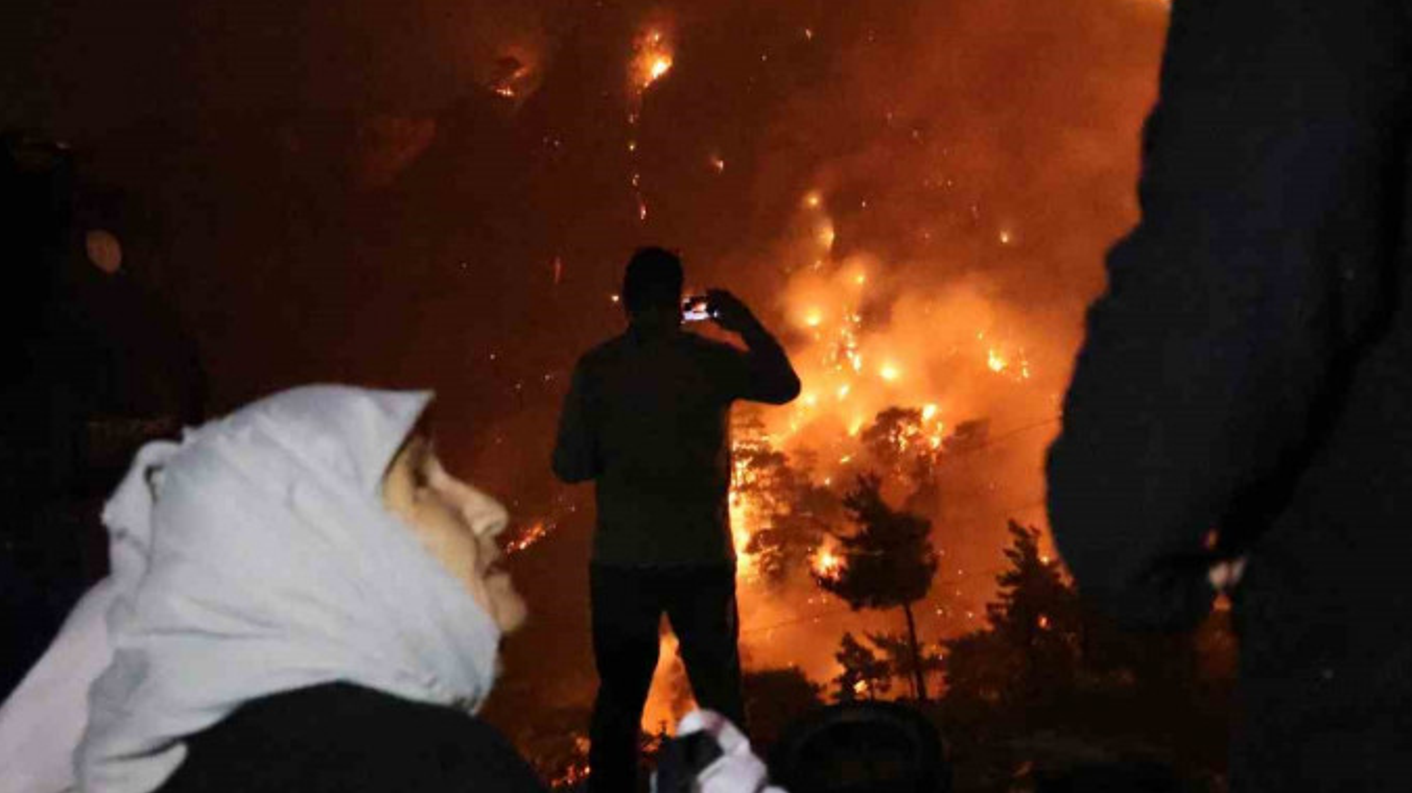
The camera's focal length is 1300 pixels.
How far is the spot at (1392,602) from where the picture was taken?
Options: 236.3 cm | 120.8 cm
120.8 cm
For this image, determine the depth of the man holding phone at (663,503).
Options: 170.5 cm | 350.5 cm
350.5 cm
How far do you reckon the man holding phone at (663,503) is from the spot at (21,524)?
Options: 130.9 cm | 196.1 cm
196.1 cm
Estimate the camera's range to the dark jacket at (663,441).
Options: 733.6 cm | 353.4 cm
353.4 cm
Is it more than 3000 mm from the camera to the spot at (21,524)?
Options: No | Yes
Yes
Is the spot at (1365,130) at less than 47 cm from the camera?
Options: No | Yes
No
